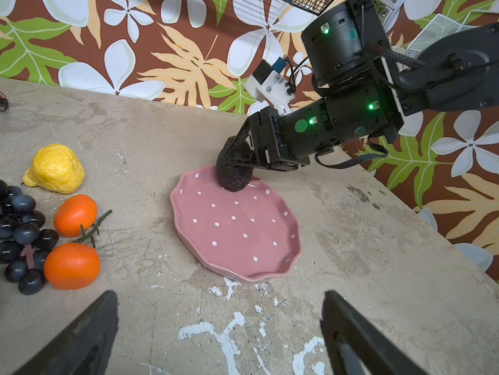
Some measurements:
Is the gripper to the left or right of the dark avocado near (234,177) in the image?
left
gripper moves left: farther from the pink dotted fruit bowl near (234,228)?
yes
